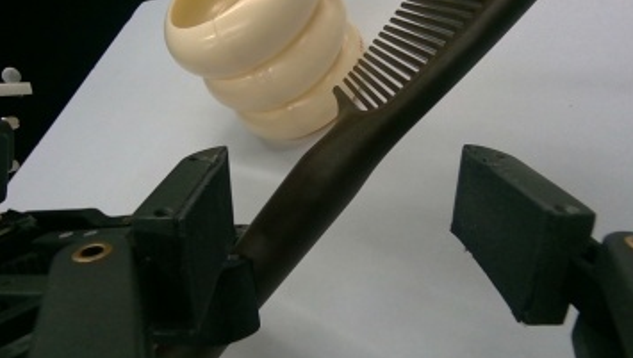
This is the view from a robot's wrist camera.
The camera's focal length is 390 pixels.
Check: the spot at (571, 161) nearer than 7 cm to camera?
nope
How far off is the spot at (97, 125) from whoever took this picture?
43.4 cm
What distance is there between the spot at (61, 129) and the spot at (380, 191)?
44.0 cm
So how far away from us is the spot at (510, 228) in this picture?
8.4 cm
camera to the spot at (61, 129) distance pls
47.6 cm
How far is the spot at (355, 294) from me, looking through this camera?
19.5 cm
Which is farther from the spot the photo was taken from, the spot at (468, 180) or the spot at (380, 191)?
the spot at (380, 191)
